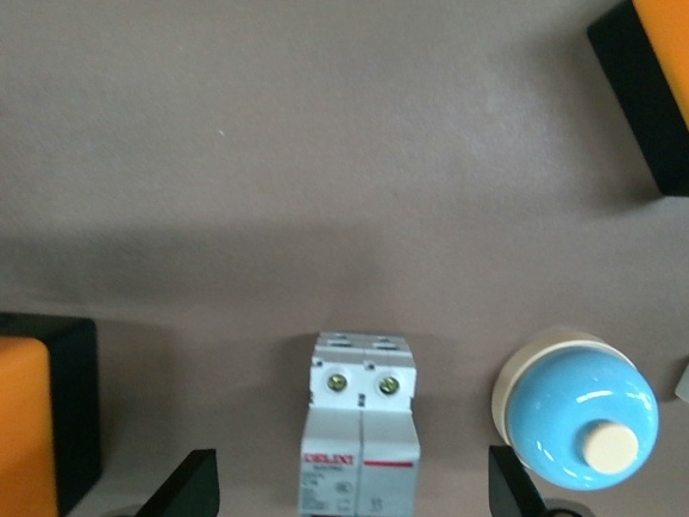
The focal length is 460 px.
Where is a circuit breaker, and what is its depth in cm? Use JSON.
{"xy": [361, 442], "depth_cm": 14.2}
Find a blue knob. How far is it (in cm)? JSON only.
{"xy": [580, 411], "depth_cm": 16.9}
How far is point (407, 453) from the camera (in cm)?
14.2
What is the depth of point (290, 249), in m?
0.187
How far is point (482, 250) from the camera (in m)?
0.191
